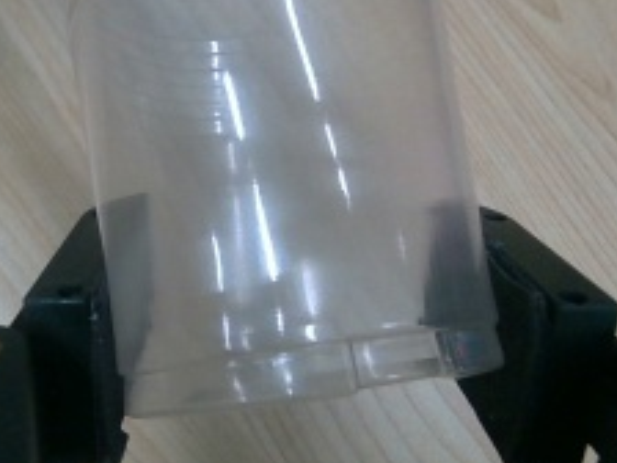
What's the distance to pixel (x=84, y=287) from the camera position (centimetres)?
7.4 centimeters.
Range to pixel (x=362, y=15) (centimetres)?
7.9 centimeters.
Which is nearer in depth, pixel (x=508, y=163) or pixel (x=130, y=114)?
Pixel (x=130, y=114).
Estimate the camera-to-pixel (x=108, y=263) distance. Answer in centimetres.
7.8 centimeters.
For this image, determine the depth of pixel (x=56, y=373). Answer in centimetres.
7.3 centimeters.
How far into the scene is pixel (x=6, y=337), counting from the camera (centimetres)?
6.8 centimeters.
